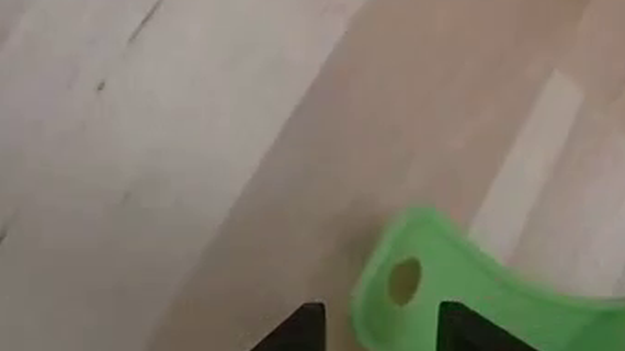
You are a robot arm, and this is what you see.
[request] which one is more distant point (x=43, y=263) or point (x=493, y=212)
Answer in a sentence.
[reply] Of point (x=43, y=263) and point (x=493, y=212), the one with the larger depth is point (x=493, y=212).
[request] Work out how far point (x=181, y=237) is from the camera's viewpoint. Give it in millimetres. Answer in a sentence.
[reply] As far as I can tell, point (x=181, y=237) is 108mm from the camera.
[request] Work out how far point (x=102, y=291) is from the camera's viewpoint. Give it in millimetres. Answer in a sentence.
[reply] Looking through the camera, point (x=102, y=291) is about 102mm away.
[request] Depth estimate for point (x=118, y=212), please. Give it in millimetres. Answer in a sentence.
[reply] The range from the camera to point (x=118, y=212) is 105mm.
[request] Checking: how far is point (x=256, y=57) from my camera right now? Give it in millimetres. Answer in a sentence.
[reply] The camera sees point (x=256, y=57) at a depth of 116mm.
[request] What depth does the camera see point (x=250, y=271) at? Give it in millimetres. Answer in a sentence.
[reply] As far as I can tell, point (x=250, y=271) is 113mm from the camera.
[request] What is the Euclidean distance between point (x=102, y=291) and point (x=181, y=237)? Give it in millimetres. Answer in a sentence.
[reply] The distance from point (x=102, y=291) to point (x=181, y=237) is 16mm.
